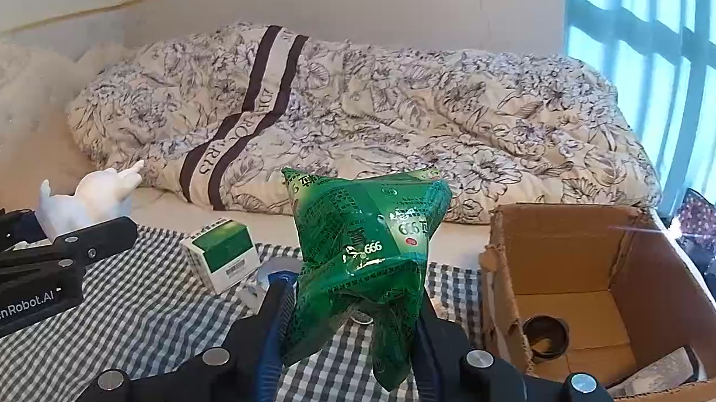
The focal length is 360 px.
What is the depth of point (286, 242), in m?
0.619
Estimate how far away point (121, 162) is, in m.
0.826
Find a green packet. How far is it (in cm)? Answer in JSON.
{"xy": [365, 232], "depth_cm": 8.8}
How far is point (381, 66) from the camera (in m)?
0.938
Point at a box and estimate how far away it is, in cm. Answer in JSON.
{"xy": [219, 251], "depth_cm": 48.6}
